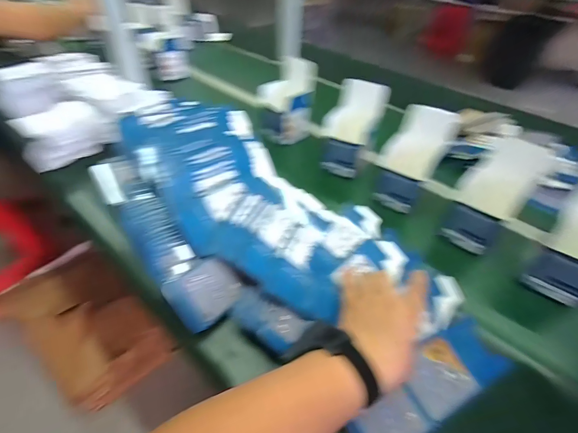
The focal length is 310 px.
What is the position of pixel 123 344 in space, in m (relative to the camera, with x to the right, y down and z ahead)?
(-0.540, 0.419, 1.006)

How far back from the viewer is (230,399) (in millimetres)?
274

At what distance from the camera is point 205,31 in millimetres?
1305

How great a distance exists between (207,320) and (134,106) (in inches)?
20.97

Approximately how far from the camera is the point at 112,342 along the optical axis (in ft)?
3.250

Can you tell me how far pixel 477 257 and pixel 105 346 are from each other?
1.067 metres

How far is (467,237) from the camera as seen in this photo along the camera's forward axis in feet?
1.764

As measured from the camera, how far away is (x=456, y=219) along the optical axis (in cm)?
53.8

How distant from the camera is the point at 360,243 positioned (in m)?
0.485

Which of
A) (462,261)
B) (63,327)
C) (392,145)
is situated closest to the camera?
(462,261)

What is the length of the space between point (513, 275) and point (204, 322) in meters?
0.497

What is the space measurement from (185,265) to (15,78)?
79.0 centimetres

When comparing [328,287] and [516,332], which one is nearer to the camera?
[328,287]

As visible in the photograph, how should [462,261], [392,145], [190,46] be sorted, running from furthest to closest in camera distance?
[190,46], [392,145], [462,261]

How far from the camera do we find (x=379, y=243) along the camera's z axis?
1.609ft

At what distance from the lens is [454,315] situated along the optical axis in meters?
0.433

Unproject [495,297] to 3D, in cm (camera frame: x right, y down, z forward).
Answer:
(37.0, 14.6, 55.3)

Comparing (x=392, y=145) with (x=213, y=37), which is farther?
(x=213, y=37)

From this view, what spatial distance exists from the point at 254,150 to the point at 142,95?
0.347 metres

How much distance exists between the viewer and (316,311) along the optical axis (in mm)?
397

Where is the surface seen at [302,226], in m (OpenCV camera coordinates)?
(0.020, 0.015, 0.471)

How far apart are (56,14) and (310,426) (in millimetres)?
1399

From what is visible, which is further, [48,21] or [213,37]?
[213,37]
